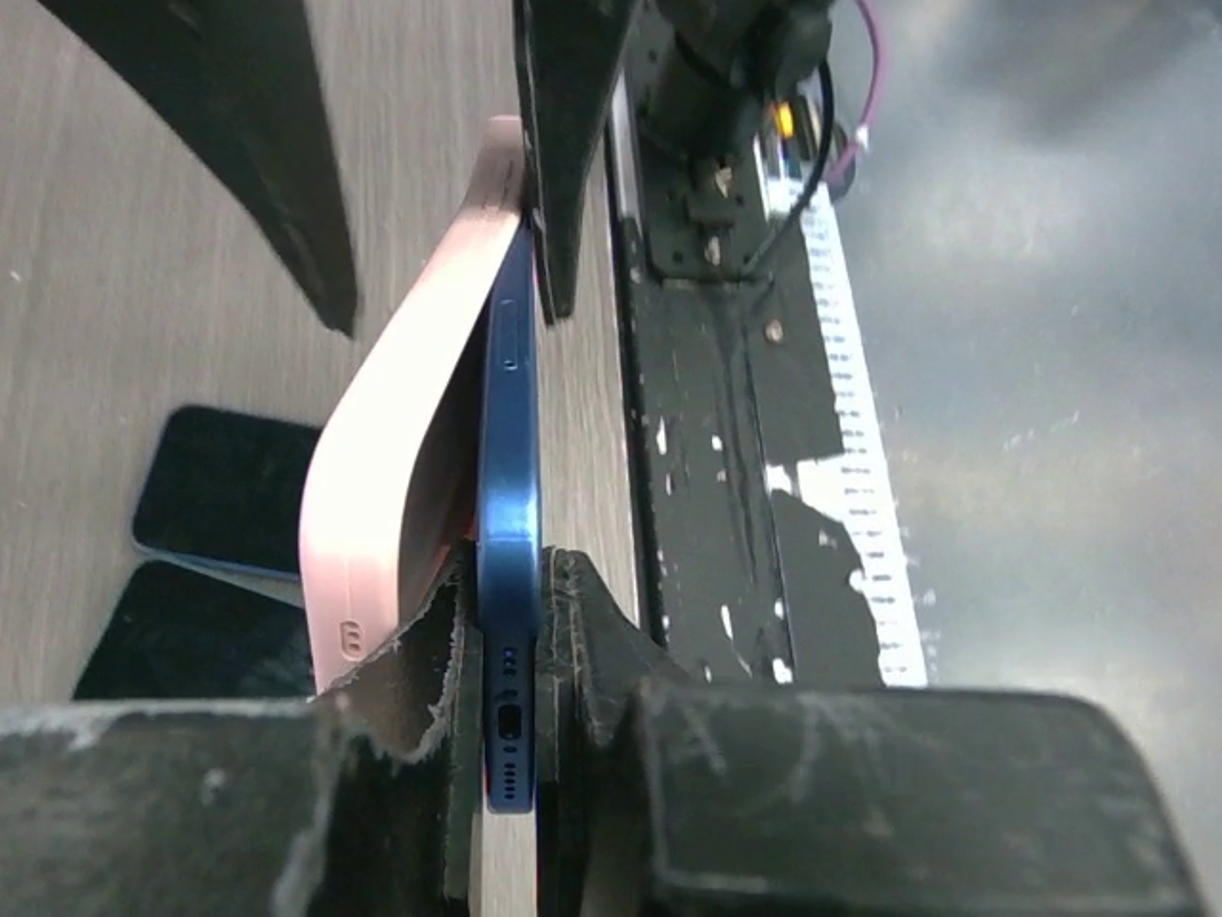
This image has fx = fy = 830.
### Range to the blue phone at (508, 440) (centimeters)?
I'd estimate 10.8 cm.

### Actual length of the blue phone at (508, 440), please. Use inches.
Around 3.5 in long.

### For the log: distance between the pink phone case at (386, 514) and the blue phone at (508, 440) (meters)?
Estimated: 0.020 m.

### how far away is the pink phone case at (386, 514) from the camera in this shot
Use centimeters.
Roughly 9.6 cm.

